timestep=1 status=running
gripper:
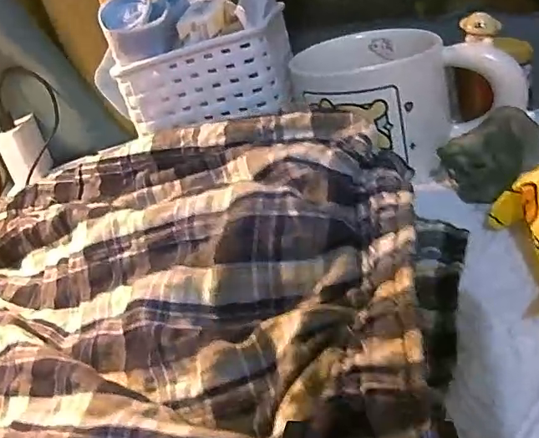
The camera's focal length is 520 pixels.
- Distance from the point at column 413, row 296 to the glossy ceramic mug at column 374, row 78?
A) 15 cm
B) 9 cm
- A) 15 cm
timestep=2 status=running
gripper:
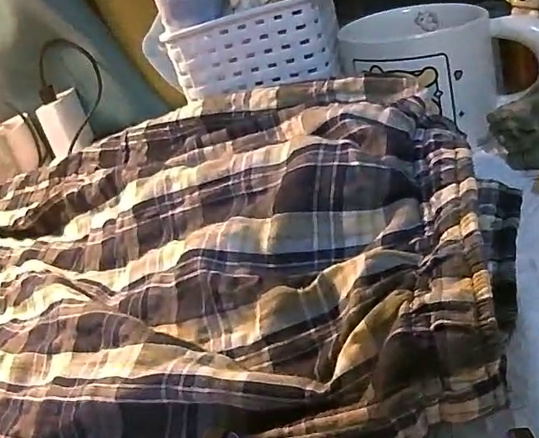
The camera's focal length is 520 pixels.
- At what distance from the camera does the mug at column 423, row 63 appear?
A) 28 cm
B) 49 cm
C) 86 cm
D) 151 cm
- A) 28 cm
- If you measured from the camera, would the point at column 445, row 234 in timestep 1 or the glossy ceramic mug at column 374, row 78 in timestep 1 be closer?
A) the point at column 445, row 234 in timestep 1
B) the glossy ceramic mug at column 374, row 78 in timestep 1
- A) the point at column 445, row 234 in timestep 1
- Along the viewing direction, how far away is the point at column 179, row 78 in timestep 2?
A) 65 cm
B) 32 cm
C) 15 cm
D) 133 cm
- B) 32 cm
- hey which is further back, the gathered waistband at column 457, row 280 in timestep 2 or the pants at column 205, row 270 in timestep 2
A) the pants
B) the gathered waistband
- A) the pants
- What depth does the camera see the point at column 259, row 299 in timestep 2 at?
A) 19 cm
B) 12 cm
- A) 19 cm
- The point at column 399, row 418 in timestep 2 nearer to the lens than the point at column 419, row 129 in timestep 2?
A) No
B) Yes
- B) Yes
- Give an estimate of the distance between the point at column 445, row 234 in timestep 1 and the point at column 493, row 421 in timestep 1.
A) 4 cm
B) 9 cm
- B) 9 cm
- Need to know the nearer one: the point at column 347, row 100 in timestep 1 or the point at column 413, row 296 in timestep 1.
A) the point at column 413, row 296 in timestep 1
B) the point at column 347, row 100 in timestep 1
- A) the point at column 413, row 296 in timestep 1
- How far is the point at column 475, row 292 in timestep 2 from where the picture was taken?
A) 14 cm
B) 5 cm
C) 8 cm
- A) 14 cm
